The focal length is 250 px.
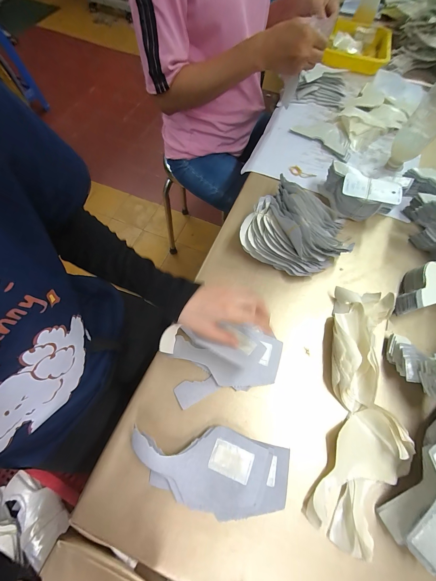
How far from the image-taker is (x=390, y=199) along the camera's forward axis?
446 millimetres

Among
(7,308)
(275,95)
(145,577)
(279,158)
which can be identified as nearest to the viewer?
(7,308)

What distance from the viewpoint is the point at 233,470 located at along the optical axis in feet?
1.060

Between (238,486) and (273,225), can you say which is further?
(273,225)

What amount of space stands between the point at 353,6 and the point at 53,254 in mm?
1202

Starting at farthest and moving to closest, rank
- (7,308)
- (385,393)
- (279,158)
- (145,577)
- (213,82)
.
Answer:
1. (279,158)
2. (213,82)
3. (385,393)
4. (145,577)
5. (7,308)

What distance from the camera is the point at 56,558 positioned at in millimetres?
288

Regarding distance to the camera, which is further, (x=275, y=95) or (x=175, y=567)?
(x=275, y=95)

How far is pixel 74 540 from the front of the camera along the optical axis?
0.983 ft

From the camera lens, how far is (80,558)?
0.956 feet

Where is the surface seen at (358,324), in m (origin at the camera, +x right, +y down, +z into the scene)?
(0.236, 0.057, 0.413)

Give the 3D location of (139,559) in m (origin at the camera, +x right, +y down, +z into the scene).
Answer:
(-0.095, 0.325, 0.298)

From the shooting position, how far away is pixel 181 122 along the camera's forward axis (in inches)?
26.43

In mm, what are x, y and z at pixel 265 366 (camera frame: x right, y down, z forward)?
(73, 119, 384)

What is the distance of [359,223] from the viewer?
0.506 metres

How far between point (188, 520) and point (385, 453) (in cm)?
27.8

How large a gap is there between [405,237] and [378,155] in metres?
0.234

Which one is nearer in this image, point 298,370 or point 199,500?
point 199,500

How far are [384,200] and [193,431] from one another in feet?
1.668

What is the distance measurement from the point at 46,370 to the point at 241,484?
0.906 feet

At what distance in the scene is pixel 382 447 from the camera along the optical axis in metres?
0.342

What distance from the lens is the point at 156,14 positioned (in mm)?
453

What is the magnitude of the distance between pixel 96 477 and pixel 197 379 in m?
0.180
